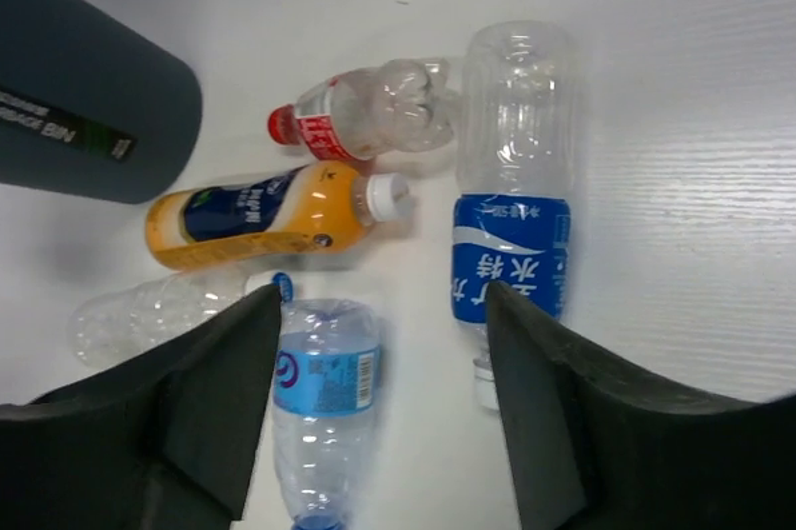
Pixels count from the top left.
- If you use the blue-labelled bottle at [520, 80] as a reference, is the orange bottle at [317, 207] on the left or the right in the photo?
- Left.
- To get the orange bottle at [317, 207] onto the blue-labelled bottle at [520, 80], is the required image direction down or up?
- Up.
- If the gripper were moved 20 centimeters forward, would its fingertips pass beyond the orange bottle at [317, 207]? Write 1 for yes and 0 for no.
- 1
